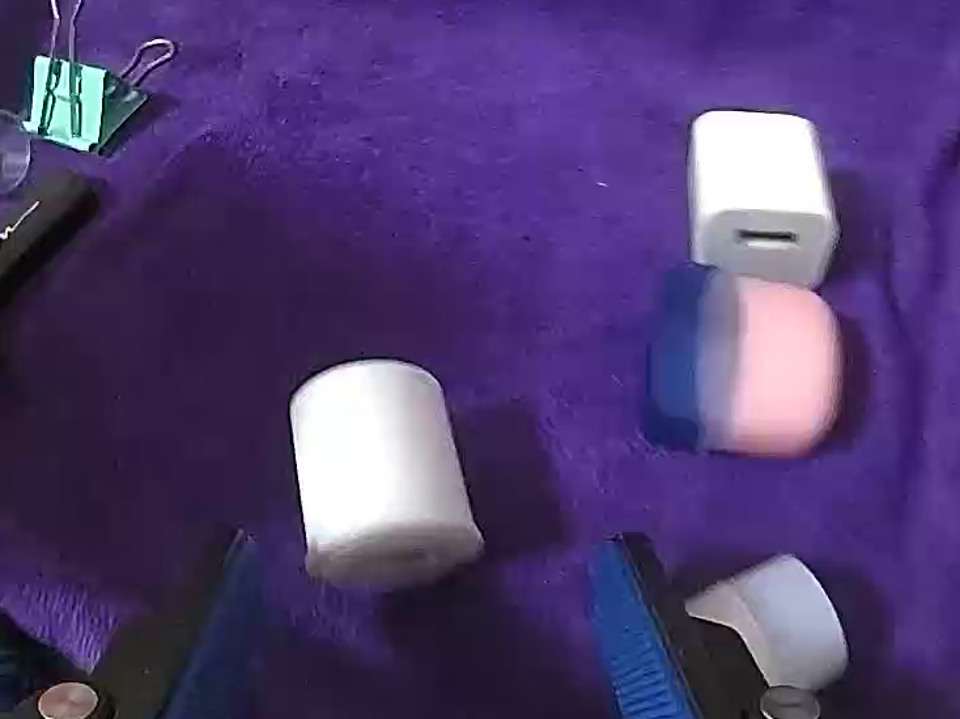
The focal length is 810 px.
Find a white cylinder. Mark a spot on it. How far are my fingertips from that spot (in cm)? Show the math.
Where the fingertips would meet: at (436, 566), depth ≈ 12.9 cm
White cylinder: at (381, 479), depth ≈ 12.7 cm
Forward = object depth − fingertip depth = 12.7 − 12.9 = -0.2 cm
Right of the fingertips ≈ -0.9 cm
Down from the fingertips ≈ -1.5 cm
Total distance = √(forward² + right² + down²) = √((-0.2)² + (-0.9)² + (-1.5)²) = 1.8 cm
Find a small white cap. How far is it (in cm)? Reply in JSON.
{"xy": [780, 608], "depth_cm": 10.8}
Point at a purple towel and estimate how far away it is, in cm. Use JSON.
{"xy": [416, 136], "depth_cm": 20.6}
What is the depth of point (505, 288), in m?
0.175
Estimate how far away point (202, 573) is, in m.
0.101
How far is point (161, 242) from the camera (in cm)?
20.3
